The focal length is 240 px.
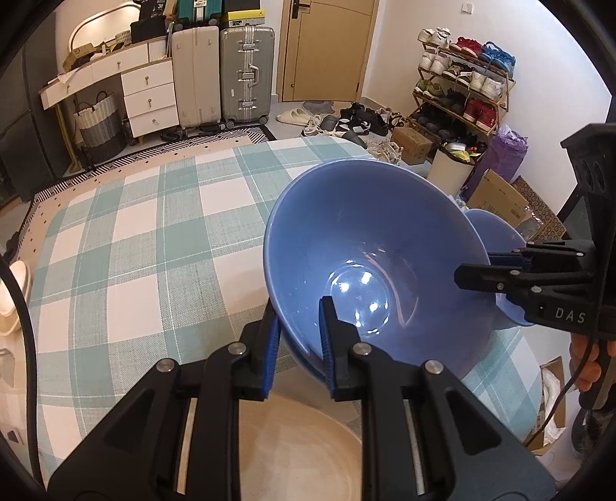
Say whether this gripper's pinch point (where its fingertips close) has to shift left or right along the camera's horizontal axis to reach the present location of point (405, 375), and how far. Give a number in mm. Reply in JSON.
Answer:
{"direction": "right", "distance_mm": 37}

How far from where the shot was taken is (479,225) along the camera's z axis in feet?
1.016

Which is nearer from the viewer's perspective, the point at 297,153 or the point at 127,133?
the point at 297,153

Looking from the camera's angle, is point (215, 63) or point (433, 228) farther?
point (215, 63)

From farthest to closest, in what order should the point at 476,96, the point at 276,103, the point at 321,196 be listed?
1. the point at 276,103
2. the point at 476,96
3. the point at 321,196

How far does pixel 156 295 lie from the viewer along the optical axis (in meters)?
0.269

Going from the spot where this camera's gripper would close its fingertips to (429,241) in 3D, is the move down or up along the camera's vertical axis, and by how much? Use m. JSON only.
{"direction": "up", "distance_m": 0.034}

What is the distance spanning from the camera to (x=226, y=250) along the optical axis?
0.333 meters

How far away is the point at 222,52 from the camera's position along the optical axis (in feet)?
4.110

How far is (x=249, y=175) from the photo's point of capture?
0.454 meters

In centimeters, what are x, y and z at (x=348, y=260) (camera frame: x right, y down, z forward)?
(4.2, 1.9, 21.0)

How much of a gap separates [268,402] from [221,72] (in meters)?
1.941

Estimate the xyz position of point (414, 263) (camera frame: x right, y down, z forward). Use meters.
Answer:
(0.107, 0.023, 0.207)

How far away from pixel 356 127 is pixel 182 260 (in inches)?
76.61

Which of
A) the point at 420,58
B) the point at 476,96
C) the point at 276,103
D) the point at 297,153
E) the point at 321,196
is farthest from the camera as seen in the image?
the point at 276,103

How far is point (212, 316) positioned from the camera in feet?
0.873

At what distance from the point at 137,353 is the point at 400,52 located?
2970 mm

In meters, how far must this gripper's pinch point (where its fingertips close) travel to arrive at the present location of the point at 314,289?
0.054

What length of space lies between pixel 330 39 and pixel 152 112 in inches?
76.95

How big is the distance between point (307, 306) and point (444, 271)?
130 millimetres

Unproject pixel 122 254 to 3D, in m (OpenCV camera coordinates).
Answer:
(-0.289, 0.023, 0.300)

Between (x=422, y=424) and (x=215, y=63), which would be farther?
(x=215, y=63)

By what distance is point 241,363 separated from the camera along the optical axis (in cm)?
7.5

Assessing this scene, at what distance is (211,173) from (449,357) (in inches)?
19.23

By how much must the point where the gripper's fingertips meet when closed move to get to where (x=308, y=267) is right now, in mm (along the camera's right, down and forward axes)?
(5, -14, 52)

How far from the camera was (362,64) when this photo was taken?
2.220 m

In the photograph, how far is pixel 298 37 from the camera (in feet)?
5.799
